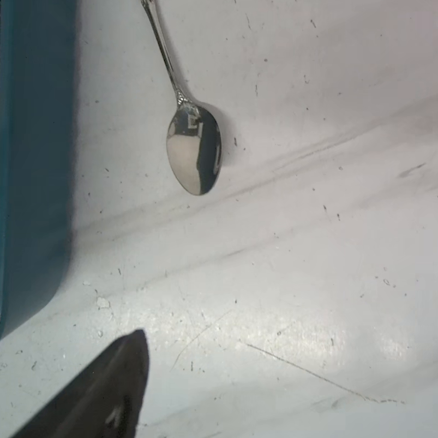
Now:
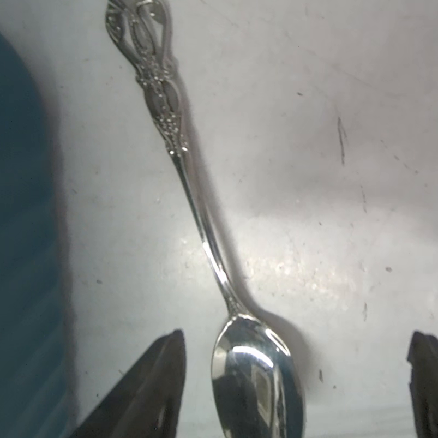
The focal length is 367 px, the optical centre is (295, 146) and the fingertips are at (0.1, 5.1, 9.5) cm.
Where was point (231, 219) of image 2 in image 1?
[177, 45]
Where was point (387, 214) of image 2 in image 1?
[261, 27]
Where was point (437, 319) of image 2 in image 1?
[296, 87]
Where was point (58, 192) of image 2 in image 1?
[76, 44]
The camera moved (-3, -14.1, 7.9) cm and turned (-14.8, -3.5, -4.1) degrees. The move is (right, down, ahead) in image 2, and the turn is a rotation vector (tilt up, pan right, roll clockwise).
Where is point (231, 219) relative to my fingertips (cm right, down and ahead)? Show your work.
Match in image 1: (177, 45)
Lens distortion: small
With the camera's turn undone = (177, 45) rotated by (14.8, 3.5, 4.1) degrees = (201, -73)
Disparity in y = -73 - 219 = -292 px
Pixels from centre = -73 - 146 = -219 px
Depth = (focal length * move down - pixels from centre * move ahead) / disparity = (367 * (-14.1) - (-219) * 7.9) / (-292) = (-5174.7 - (-1730.1)) / (-292) = -3444.6 / (-292) = 11.8 cm
Right of the camera: about -2.1 cm
Down from the camera: about 2.2 cm
Offset = (right, down, depth) - fingertips = (-2.1, 2.2, 11.8) - (0.1, 5.1, 9.5) = (-2.2, -2.9, 2.3) cm
Between the fingers? no
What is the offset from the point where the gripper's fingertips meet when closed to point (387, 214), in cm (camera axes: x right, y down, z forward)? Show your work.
Match in image 1: (261, 27)
Lens distortion: small
With the camera's turn undone = (261, 27) rotated by (14.8, 3.5, 4.1) degrees = (294, -91)
Disparity in y = -91 - 214 = -305 px
Pixels from centre = -91 - 146 = -237 px
Depth = (focal length * move down - pixels from centre * move ahead) / disparity = (367 * (-14.1) - (-237) * 7.9) / (-305) = (-5174.7 - (-1872.3)) / (-305) = -3302.4 / (-305) = 10.8 cm
Right of the camera = (x - centre x) * depth / focal length = (387 - 295) * 10.8 / 367 = 2.7 cm
Down from the camera = (y - centre y) * depth / focal length = (214 - 146) * 10.8 / 367 = 2.0 cm
Offset = (right, down, depth) - fingertips = (2.7, 2.0, 10.8) - (0.1, 5.1, 9.5) = (2.6, -3.1, 1.3) cm
Between the fingers? no
